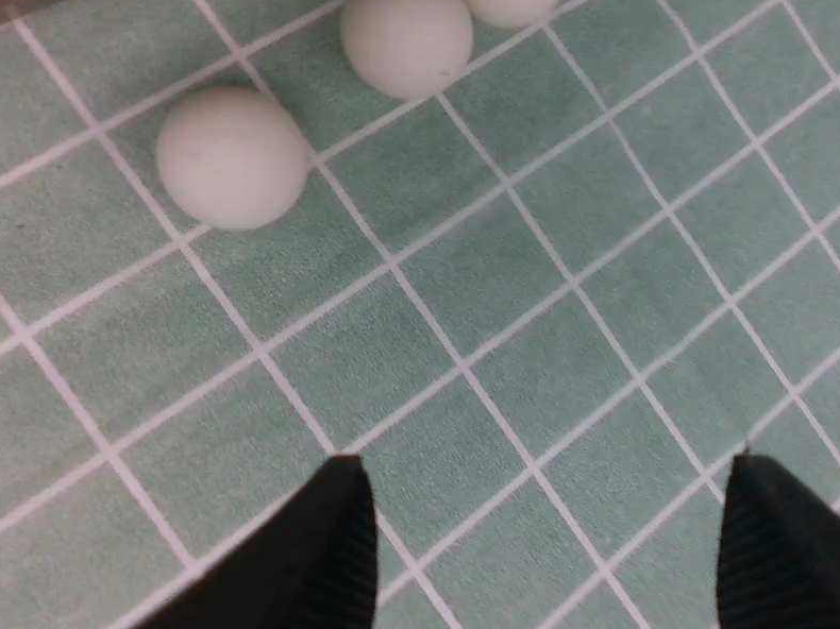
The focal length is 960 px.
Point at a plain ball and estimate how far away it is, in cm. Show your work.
Location: (233, 158)
Edges: (201, 220), (263, 95)
Size in the image = sqrt((263 - 201)^2 + (220 - 95)^2) = 140 px
Actual size: about 3.8 cm
Depth = focal length * actual size / size in the image = 960 * 3.8 / 140 = 26.1 cm
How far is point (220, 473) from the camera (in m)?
0.27
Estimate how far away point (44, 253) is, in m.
0.27
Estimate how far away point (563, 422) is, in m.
0.31
